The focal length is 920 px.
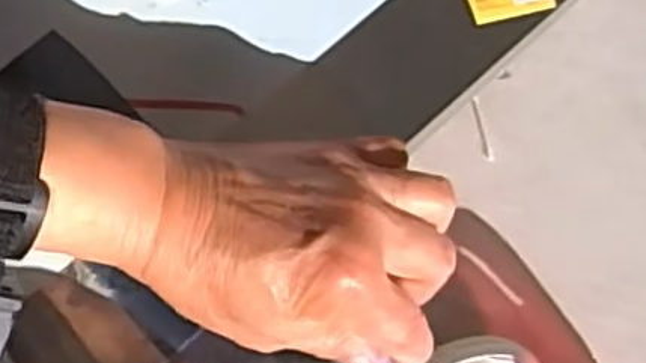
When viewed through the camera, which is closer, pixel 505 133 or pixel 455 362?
pixel 455 362

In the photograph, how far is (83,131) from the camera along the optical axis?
307 millimetres

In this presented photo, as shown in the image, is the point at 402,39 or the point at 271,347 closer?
the point at 271,347

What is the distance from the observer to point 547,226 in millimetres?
907

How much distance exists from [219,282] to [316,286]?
3.4cm

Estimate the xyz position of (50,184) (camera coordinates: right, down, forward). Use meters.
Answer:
(-0.088, 0.001, 0.290)

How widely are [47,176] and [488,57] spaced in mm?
222

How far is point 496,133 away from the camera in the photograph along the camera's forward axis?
0.929m

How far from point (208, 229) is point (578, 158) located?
2.238ft

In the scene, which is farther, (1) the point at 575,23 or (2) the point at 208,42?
(1) the point at 575,23

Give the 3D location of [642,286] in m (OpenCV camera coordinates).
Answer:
(0.291, 0.096, 0.898)

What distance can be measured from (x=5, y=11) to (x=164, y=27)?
0.074 meters

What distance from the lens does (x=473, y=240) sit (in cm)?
89.0

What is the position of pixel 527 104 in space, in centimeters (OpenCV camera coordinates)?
(20.1, -7.7, 94.1)

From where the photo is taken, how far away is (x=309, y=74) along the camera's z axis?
0.417 m

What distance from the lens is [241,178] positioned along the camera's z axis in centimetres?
33.0

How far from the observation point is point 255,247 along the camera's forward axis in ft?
1.042

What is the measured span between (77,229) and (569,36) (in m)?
0.756

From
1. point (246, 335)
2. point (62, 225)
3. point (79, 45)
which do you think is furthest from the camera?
point (79, 45)

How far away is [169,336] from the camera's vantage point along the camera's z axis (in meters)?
0.364

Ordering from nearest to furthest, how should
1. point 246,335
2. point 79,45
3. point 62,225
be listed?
point 62,225
point 246,335
point 79,45

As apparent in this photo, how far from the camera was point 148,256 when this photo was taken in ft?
1.040

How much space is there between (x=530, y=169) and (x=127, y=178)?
67.0 cm
